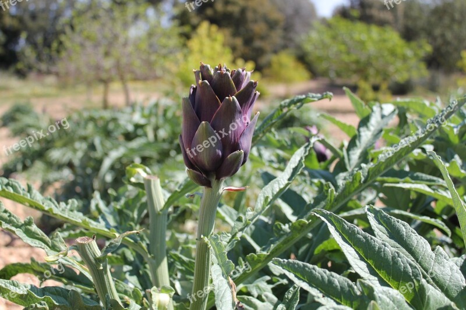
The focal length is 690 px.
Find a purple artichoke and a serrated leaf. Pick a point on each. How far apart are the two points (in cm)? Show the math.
Purple artichoke: at (218, 123), depth ≈ 57.4 cm
Serrated leaf: at (382, 263), depth ≈ 55.7 cm
Difference in the image plane ≈ 17.4 cm
Depth difference = 57.4 - 55.7 = 1.7 cm
Total distance = √(difference in the image plane² + depth difference²) = √(17.4² + 1.7²) = 17.5 cm
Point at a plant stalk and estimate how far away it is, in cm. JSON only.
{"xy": [158, 234], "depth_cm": 70.6}
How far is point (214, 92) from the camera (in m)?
0.58
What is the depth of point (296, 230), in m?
0.67
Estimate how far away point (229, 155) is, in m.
0.58
